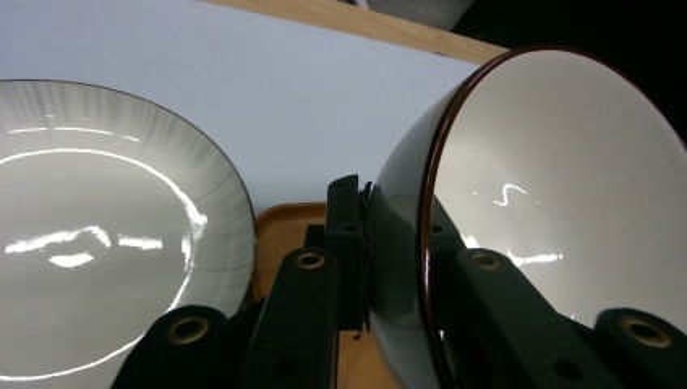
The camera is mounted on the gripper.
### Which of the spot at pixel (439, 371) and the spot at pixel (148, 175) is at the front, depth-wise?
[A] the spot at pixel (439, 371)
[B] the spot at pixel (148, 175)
[A] the spot at pixel (439, 371)

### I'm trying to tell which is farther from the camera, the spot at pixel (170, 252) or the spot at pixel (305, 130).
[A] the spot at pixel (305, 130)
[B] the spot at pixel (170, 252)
[A] the spot at pixel (305, 130)

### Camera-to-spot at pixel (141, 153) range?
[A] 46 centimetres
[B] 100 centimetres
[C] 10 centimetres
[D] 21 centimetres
[D] 21 centimetres

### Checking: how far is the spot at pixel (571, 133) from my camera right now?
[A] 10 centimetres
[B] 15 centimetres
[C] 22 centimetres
[B] 15 centimetres

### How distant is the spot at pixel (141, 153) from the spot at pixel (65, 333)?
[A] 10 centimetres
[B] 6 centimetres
[A] 10 centimetres

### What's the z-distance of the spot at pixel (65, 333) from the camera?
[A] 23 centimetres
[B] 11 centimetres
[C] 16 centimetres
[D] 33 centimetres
[C] 16 centimetres

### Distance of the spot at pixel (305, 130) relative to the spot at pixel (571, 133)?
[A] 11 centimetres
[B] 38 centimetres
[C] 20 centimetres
[C] 20 centimetres

